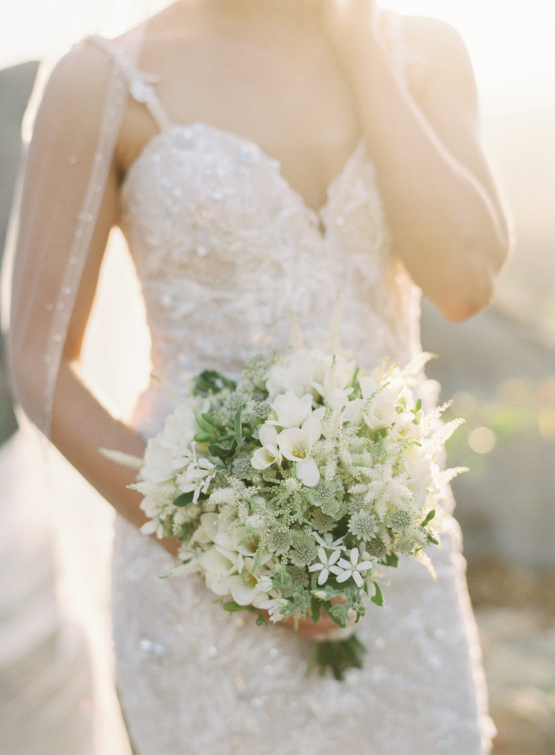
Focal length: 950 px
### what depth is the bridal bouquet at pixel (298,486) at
27.1 inches

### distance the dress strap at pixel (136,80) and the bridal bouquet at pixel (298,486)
17.0 inches

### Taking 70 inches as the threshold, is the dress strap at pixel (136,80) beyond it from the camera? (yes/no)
No

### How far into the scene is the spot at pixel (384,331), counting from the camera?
37.9 inches

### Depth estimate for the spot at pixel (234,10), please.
37.5 inches

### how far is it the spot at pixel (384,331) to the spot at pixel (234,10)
14.1 inches

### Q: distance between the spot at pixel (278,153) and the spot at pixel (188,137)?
3.6 inches

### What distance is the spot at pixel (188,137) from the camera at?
35.3 inches

